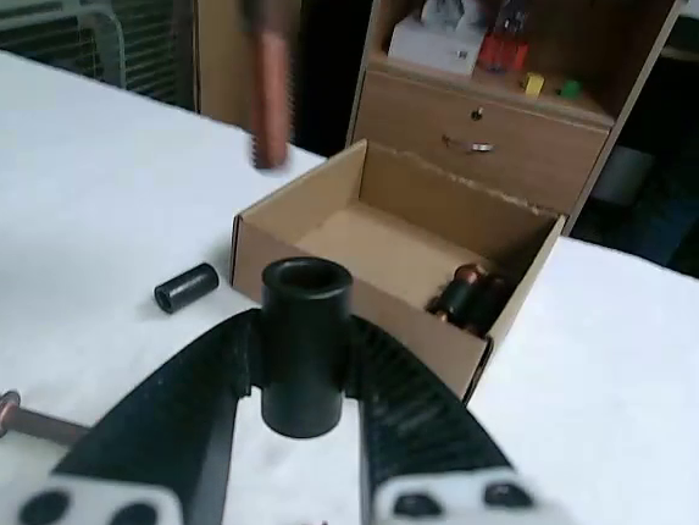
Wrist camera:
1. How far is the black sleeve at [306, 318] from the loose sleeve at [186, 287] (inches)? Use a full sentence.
The loose sleeve at [186, 287] lies at a distance from the black sleeve at [306, 318] of about 8 inches.
